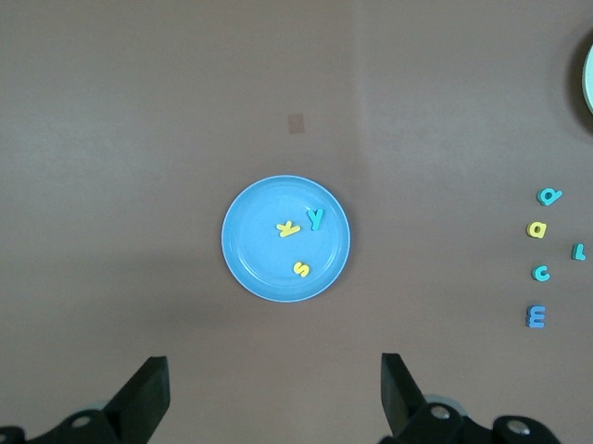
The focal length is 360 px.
distance camera point 506,17

About 53.9 centimetres from the camera.

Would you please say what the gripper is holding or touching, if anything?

Nothing at all

Point 240,93 — depth?

I'd say 55.4 centimetres.

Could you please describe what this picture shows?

The picture looks down on a plain grey-brown surface with a blue plate holding a few small colourful letters, more letters scattered to the right, part of a pale turquoise object at the right edge, and two dark gripper fingers at the bottom.

Point 166,214: more than 100 centimetres from the lens or not? Write 1 for yes and 0 for no.

0

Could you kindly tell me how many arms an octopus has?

An octopus has eight arms.

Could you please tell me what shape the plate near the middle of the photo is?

The plate near the middle is round.

Find the distance between the blue plate at 252,248 and the camera.

Looks like 57.4 centimetres.

